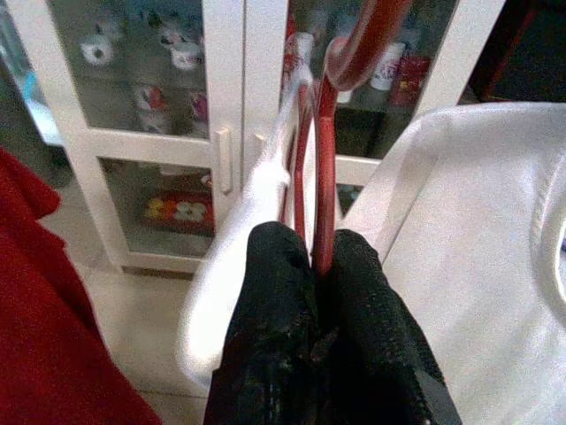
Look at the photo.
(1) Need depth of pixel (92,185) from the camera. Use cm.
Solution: 77.8
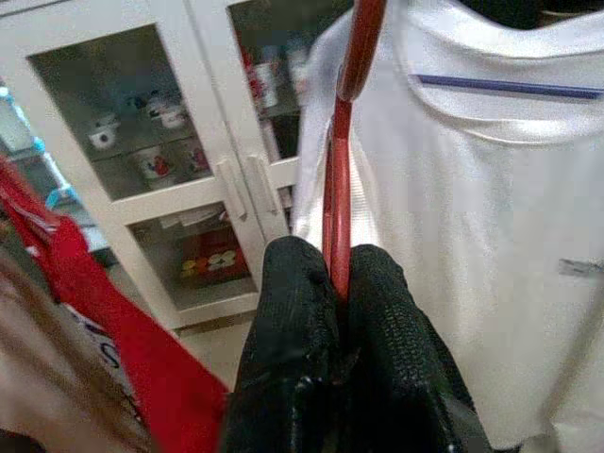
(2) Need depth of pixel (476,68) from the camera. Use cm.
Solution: 25.0
